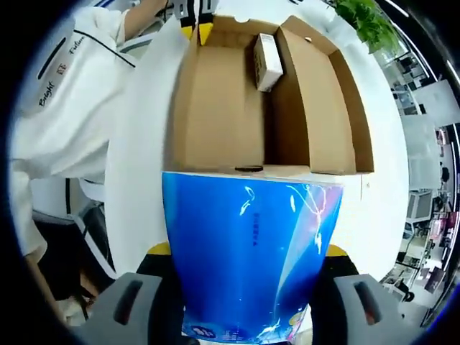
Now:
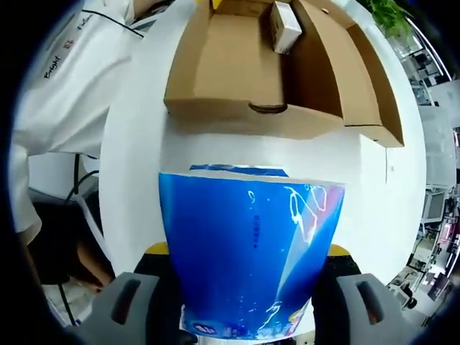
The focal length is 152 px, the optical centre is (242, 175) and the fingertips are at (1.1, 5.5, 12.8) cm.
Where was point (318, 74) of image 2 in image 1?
[294, 121]
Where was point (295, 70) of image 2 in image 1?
[276, 110]
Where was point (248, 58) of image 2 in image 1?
[233, 101]
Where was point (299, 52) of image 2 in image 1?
[279, 92]
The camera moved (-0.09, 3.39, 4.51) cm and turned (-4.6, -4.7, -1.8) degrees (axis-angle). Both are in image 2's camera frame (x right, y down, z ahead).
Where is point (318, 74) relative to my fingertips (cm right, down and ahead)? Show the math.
In image 1: (294, 121)
Lens distortion: too large to triangulate
Estimated depth: about 13.5 cm
Right of the camera: about 9.1 cm
Down from the camera: about -12.1 cm
Offset = (right, down, depth) - fingertips = (9.1, -12.1, 13.5) - (1.1, 5.5, 12.8) = (8.0, -17.6, 0.7) cm
Between the fingers? no
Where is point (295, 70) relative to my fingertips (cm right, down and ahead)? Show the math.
In image 1: (276, 110)
Lens distortion: too large to triangulate
Estimated depth: about 18.0 cm
Right of the camera: about 8.1 cm
Down from the camera: about -16.0 cm
Offset = (right, down, depth) - fingertips = (8.1, -16.0, 18.0) - (1.1, 5.5, 12.8) = (7.0, -21.5, 5.2) cm
Between the fingers? no
